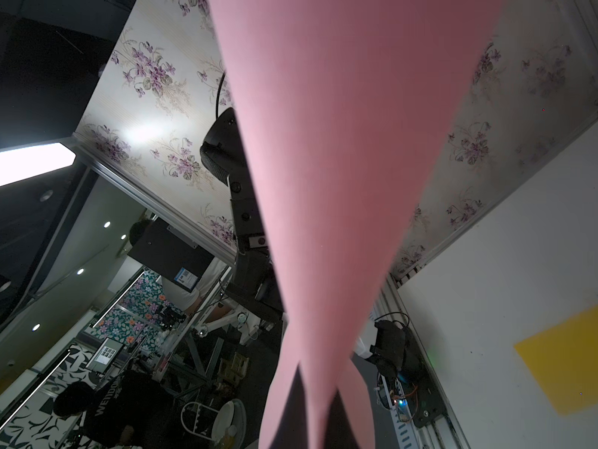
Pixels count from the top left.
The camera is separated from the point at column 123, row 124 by 66.6 centimeters.
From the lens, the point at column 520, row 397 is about 39.6 centimeters away.
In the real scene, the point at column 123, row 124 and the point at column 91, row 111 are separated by 7.6 centimeters, point to point.
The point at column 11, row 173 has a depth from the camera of 49.1 centimeters.
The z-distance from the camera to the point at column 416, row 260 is 81.4 centimeters.
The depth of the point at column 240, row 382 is 308.4 centimeters.
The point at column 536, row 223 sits 53.2 centimeters from the camera.
